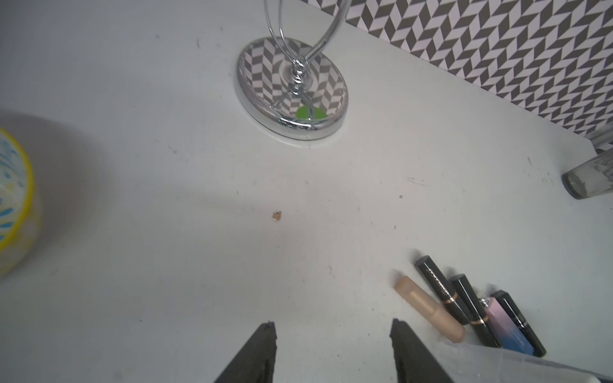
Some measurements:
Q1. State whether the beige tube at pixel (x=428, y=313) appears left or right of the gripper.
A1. right

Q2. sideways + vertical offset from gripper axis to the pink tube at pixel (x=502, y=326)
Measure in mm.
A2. right: 211 millimetres, down: 148 millimetres

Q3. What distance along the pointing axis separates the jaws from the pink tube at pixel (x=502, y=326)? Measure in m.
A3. 0.105 metres

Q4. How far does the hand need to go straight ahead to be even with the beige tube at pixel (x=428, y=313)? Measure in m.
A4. 0.098 metres

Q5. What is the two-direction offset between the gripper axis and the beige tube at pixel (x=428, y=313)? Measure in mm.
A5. right: 112 millimetres, down: 116 millimetres

